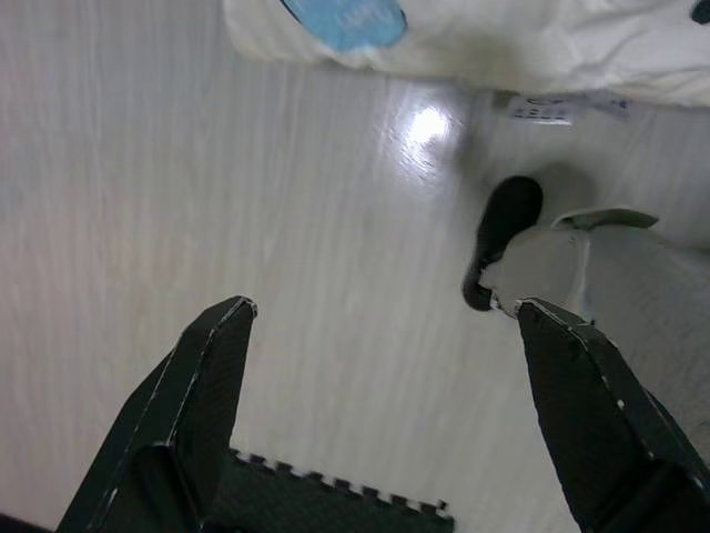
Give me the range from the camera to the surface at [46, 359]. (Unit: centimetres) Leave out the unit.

86.8

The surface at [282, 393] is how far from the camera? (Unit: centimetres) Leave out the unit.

77.4

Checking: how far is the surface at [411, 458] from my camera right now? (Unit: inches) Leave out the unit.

29.9

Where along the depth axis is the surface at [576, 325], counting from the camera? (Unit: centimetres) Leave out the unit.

9.1

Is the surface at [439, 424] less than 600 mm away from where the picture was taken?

no

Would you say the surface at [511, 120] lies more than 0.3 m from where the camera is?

yes

